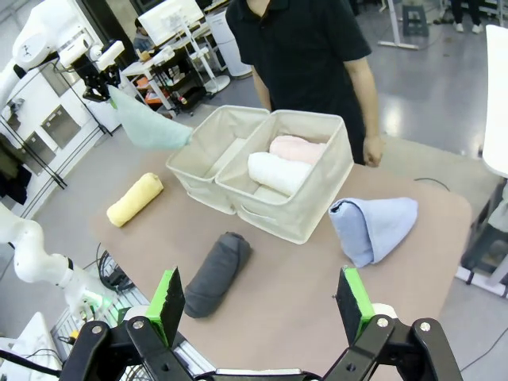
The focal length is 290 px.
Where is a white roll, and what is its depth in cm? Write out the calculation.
Pixel: (272, 171)
Opposite edges: (273, 188), (281, 158)
Span in pixels = √((281 - 273)² + (188 - 158)²) = 31 px
True span ≈ 7.5 cm
Depth = focal length × true span / span in pixels = 290 × 7.5 / 31 = 70.2 cm
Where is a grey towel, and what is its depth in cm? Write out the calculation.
Pixel: (228, 255)
Opposite edges: (189, 316), (241, 236)
Span in pixels = √((241 - 189)² + (316 - 236)²) = 95 px
True span ≈ 21.3 cm
Depth = focal length × true span / span in pixels = 290 × 21.3 / 95 = 65.0 cm
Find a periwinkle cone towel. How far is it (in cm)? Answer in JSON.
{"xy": [371, 226], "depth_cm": 46.9}
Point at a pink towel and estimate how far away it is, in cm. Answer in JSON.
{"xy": [288, 147], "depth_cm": 74.9}
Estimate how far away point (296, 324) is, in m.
0.534
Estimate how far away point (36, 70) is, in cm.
288.7
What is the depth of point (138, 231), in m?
0.886
